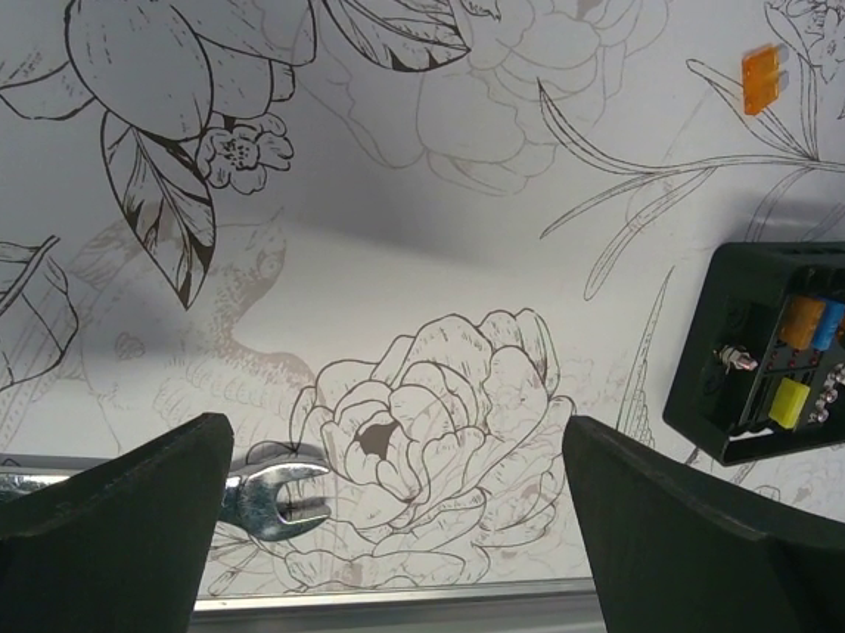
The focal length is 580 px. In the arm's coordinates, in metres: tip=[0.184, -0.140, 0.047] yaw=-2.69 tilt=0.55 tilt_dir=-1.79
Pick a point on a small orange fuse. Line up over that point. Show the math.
Small orange fuse: pixel (763, 62)
Spot straight below the gripper: (334, 356)
Gap right in the image: about 0.154 m
Gap up in the image: about 0.085 m
Image right, in the arm's axes = (cos(yaw), sin(yaw)) = (cos(-2.69), sin(-2.69)) = (-0.900, -0.436)
Image up, in the arm's axes = (-sin(yaw), cos(yaw)) = (0.436, -0.900)
Move = gap right * image right + gap up * image up = 0.154 * (-0.900, -0.436) + 0.085 * (0.436, -0.900) = (-0.102, -0.144) m
Target = tip + move = (0.184, -0.140) + (-0.102, -0.144) = (0.082, -0.284) m
Distance to move = sqrt((-0.102)^2 + (-0.144)^2) = 0.176 m
Lined up before moving (within 0.02 m)? 0.176 >= 0.02, so no
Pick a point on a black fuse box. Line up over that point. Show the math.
Black fuse box: pixel (763, 360)
Spot straight below the gripper: (334, 356)
Gap right in the image: about 0.160 m
Gap up in the image: about -0.016 m
Image right, in the arm's axes = (cos(yaw), sin(yaw)) = (cos(-2.69), sin(-2.69)) = (-0.900, -0.436)
Image up, in the arm's axes = (-sin(yaw), cos(yaw)) = (0.436, -0.900)
Move = gap right * image right + gap up * image up = 0.160 * (-0.900, -0.436) + (-0.016) * (0.436, -0.900) = (-0.151, -0.055) m
Target = tip + move = (0.184, -0.140) + (-0.151, -0.055) = (0.033, -0.195) m
Distance to move = sqrt((-0.151)^2 + (-0.055)^2) = 0.161 m
Lined up before moving (within 0.02 m)? 0.161 >= 0.02, so no
